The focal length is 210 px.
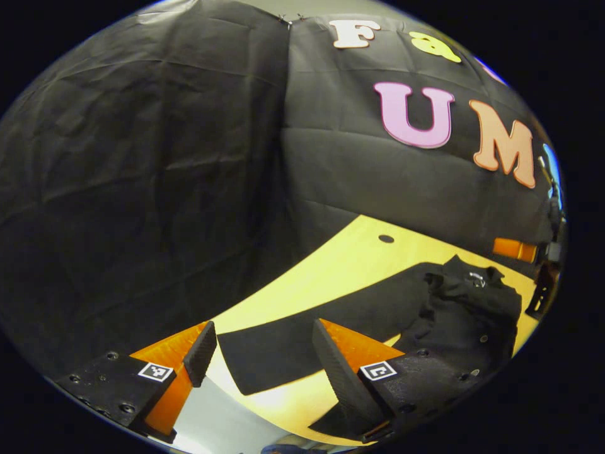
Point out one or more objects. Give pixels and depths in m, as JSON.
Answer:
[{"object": "yellow wooden table", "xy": [341, 265], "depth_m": 0.424}]

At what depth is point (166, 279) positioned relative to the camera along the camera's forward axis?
0.453 metres

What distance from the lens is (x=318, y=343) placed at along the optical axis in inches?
4.82

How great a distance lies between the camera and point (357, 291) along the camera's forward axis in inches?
13.64

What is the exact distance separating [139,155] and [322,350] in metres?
0.516

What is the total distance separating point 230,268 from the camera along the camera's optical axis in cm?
70.4

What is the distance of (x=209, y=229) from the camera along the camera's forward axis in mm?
572

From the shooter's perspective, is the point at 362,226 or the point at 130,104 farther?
the point at 362,226

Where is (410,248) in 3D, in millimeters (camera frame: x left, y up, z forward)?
(-311, -67, 506)

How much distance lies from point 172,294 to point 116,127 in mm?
552

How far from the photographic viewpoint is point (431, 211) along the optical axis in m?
0.625

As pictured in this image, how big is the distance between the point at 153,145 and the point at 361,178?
27.34 inches

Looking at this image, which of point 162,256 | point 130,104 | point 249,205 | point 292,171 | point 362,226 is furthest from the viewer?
point 292,171

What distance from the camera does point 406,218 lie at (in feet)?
2.252

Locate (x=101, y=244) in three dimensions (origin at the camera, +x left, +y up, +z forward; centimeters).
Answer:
(43.9, -4.5, 27.1)

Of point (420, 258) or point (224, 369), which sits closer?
point (224, 369)

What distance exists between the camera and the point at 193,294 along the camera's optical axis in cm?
55.4

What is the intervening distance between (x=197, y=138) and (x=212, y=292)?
1.942ft
